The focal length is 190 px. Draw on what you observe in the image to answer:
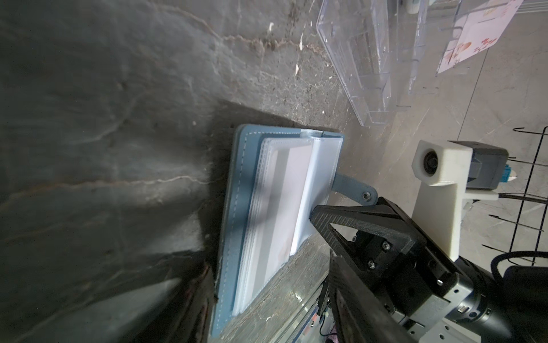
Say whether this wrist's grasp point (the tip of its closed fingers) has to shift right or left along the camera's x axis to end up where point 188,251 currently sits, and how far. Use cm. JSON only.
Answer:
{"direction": "left", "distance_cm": 3.7}

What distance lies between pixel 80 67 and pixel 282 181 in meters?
0.09

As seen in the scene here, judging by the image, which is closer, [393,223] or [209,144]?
[209,144]

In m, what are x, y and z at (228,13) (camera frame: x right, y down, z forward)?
(-0.017, -0.051, 0.071)

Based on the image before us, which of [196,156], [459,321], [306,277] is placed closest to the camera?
[196,156]

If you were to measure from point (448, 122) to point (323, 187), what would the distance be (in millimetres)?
671

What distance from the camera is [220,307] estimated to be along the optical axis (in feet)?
0.31

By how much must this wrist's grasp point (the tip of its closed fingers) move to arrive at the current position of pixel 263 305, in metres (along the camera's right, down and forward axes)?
(-0.008, 0.065, 0.072)

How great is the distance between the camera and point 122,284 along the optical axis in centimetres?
6.5

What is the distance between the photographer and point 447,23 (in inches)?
6.52

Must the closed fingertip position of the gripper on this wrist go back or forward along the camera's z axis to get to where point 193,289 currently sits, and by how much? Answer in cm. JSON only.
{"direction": "back", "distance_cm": 1.8}

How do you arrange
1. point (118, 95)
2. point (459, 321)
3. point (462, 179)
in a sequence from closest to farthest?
point (118, 95), point (462, 179), point (459, 321)

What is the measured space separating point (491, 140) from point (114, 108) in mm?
837

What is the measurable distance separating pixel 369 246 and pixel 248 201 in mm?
144

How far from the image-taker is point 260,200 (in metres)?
0.10

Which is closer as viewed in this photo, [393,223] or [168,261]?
[168,261]

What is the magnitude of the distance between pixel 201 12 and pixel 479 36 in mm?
278

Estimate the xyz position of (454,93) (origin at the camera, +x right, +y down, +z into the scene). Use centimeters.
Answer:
(56.9, -20.3, 60.3)

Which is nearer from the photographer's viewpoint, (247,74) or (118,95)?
(118,95)

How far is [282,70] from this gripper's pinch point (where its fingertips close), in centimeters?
9.9

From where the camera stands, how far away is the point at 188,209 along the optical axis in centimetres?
7.9

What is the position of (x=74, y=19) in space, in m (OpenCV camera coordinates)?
(-0.044, -0.030, 0.042)

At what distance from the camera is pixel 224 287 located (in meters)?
0.09

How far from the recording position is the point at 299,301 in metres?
0.26

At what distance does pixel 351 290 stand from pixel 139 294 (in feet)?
0.26

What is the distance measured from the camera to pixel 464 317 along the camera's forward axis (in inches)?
6.52

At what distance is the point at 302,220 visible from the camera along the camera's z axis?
6.46 inches
